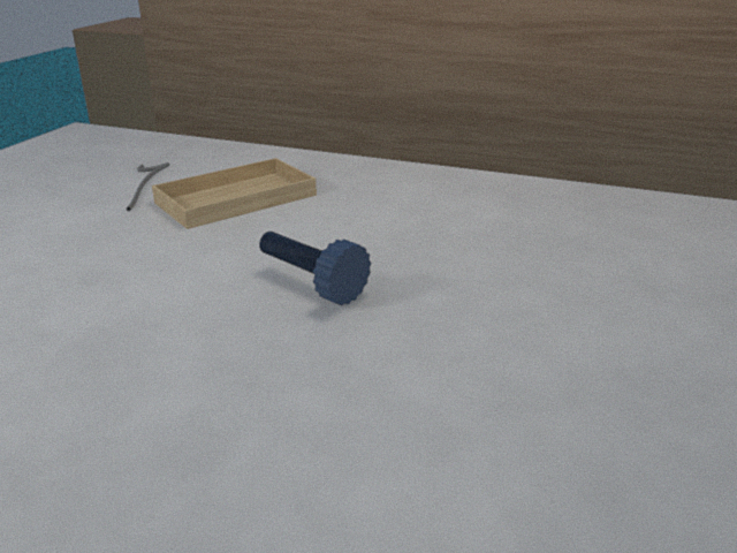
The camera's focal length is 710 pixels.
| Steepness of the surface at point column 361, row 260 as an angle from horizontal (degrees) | 90 |
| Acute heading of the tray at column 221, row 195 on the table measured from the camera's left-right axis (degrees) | 36 |
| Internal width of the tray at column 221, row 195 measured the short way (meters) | 0.078 |
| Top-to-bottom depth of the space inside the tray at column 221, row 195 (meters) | 0.017 |
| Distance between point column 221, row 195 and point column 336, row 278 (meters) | 0.267 |
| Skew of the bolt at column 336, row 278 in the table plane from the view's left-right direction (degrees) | 41 |
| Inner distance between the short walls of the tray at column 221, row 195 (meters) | 0.139 |
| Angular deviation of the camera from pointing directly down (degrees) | 62 |
